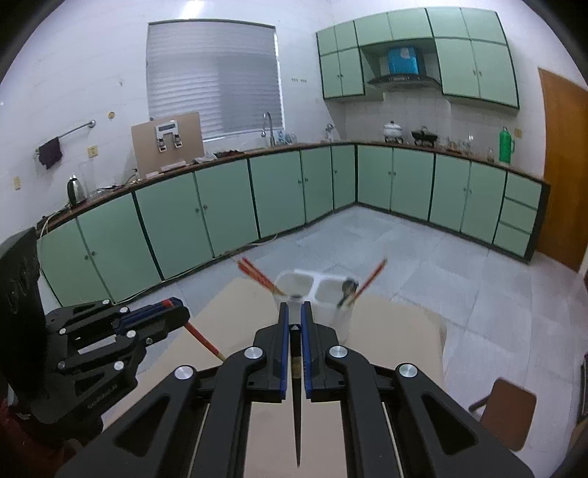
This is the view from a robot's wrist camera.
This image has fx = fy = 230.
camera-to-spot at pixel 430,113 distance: 1.86 m.
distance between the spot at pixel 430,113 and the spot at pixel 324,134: 1.40 m.
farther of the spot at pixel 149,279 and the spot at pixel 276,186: The spot at pixel 276,186.
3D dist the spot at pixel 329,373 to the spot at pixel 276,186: 1.85 m.
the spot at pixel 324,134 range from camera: 2.66 m.
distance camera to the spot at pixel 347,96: 2.22 m.
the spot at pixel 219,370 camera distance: 0.07 m.
